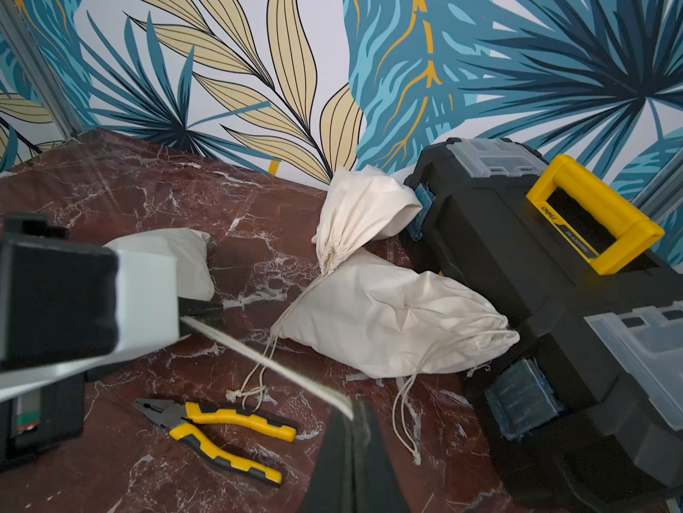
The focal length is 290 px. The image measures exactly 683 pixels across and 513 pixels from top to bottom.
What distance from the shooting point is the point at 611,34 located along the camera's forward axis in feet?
1.20

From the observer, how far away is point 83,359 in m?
0.08

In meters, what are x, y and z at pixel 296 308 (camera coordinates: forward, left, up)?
(0.370, 0.056, -0.061)

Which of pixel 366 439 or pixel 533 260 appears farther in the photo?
pixel 533 260

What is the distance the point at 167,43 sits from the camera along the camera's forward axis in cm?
53.2

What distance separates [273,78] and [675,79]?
0.60m

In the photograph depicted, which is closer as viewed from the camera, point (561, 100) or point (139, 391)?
point (139, 391)

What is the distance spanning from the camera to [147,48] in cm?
54.9

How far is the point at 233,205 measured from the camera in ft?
1.86

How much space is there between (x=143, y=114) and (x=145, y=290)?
28.74 inches

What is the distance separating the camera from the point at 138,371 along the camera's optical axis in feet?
1.18

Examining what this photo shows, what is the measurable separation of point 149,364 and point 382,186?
36.7 cm

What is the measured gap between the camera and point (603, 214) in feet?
0.89

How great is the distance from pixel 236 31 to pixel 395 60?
0.898ft

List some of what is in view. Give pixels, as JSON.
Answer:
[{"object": "white cord", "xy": [258, 360]}]

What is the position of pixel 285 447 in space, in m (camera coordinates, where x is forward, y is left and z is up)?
(0.319, 0.061, -0.195)

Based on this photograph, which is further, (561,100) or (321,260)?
(561,100)

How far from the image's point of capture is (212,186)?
0.60 metres
